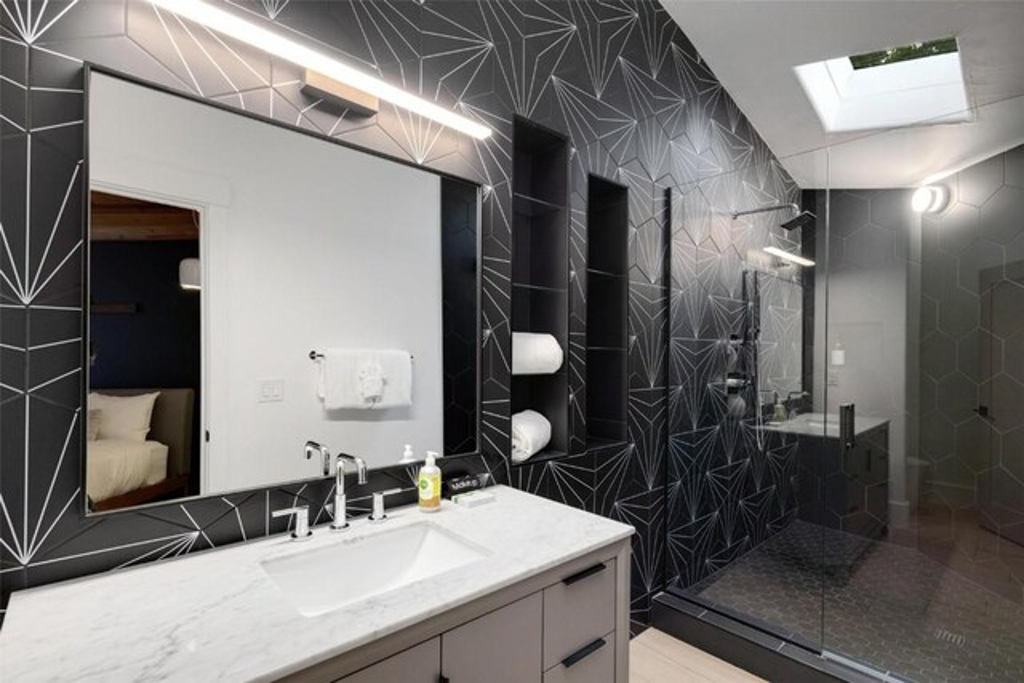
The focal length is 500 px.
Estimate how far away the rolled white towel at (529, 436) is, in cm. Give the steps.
Edge pixels: (529, 409), (529, 459)
Real size ≈ 19.5 cm
Size in the image = 459 - 409 = 50 px
Distance = focal length * real size / size in the image = 500 * 19.5 / 50 = 195.0 cm
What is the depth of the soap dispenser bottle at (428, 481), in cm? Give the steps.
Edge pixels: (429, 451), (429, 511)
Real size ≈ 17.9 cm
Size in the image = 511 - 451 = 60 px
Distance = focal length * real size / size in the image = 500 * 17.9 / 60 = 149.2 cm
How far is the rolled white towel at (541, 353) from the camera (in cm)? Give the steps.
Edge pixels: (512, 353), (564, 353)
Real size ≈ 20.6 cm
Size in the image = 564 - 512 = 52 px
Distance = focal length * real size / size in the image = 500 * 20.6 / 52 = 198.1 cm
